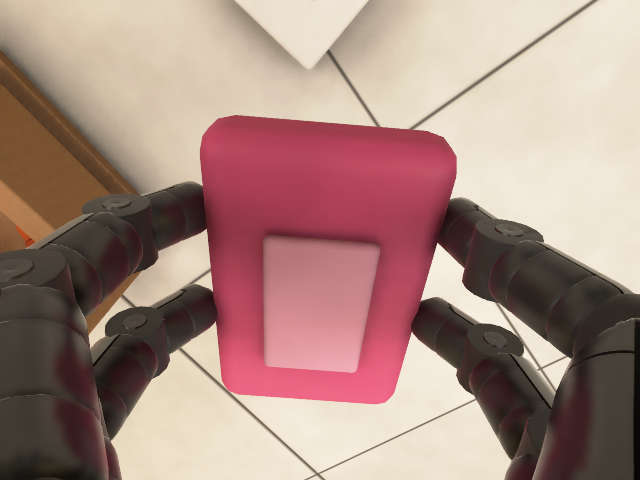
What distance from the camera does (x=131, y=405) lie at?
106 mm

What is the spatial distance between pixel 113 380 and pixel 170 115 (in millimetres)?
286

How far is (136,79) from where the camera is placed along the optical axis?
13.06 inches

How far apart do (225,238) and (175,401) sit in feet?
1.414

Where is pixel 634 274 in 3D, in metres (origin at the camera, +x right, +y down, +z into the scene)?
(0.300, 0.033, 0.396)

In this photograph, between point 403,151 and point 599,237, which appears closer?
point 403,151

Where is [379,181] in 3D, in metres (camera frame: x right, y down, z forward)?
(0.015, -0.015, 0.107)

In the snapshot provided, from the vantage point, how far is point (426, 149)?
10.6 centimetres

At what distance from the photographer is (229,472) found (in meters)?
0.532

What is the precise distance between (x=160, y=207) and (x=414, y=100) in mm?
273

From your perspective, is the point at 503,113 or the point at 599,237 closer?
the point at 503,113

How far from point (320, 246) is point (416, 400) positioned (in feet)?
1.359

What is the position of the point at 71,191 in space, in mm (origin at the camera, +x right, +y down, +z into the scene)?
(-178, -35, 298)

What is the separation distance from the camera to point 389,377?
0.502 ft

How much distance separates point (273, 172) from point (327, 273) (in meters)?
0.033

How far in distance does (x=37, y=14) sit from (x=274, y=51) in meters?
0.180

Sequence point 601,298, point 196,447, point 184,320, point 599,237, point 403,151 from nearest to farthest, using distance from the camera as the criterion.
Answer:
1. point 601,298
2. point 403,151
3. point 184,320
4. point 599,237
5. point 196,447

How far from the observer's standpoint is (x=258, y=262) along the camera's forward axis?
0.405ft

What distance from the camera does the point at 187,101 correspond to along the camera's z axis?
0.338 meters

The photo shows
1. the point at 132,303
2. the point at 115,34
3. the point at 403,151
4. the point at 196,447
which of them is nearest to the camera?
the point at 403,151

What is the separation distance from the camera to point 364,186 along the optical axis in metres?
0.108

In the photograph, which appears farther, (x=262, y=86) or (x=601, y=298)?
(x=262, y=86)

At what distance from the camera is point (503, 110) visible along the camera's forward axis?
0.335 meters
